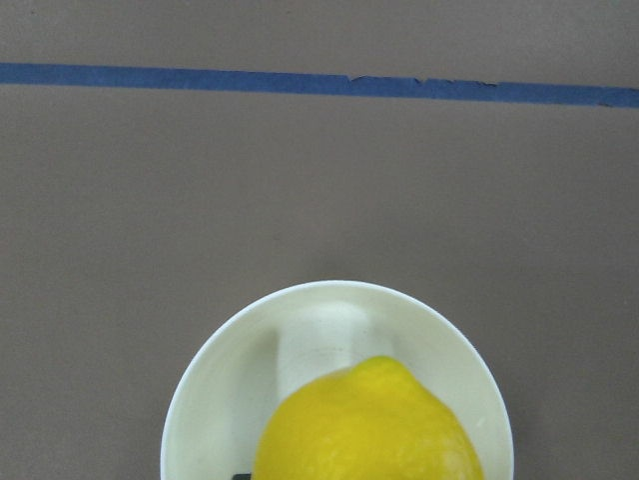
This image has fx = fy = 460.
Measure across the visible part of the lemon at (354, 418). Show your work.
Actual size ≈ 6.3 cm
Edges: (271, 418), (455, 418)
Apparent size = 455 − 271 = 184 px
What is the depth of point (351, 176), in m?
0.210
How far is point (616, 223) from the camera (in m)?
0.212
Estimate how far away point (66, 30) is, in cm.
21.1
